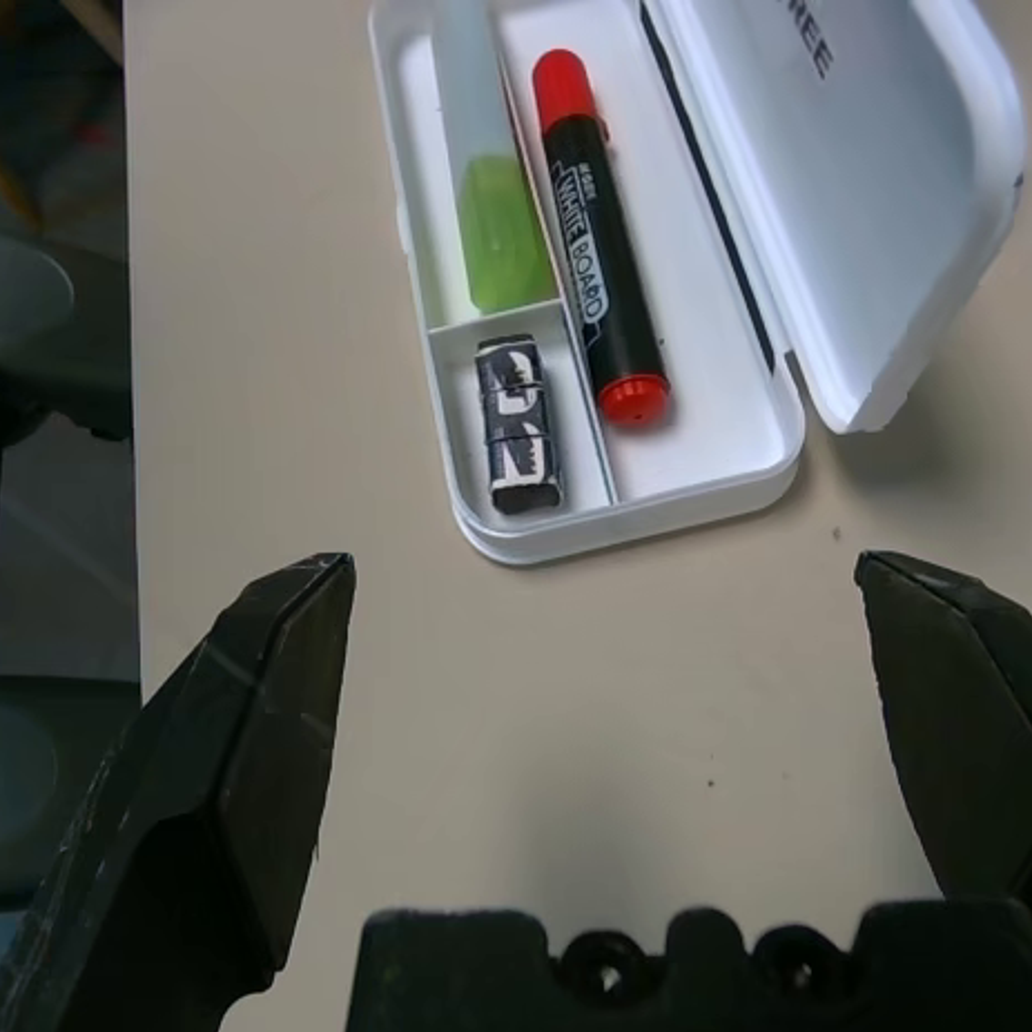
0.03 m of clearance, enough for the marker @ (622, 344)? Answer yes or no. yes
I'd like the distance from the camera to the case @ (821, 157). I need it in m. Tell me briefly. It's roughly 0.201 m from the lens.
Tell me the distance between the marker @ (622, 344) and the case @ (821, 157). I need it in m. Tell me briefly. Somewhere around 0.062 m.
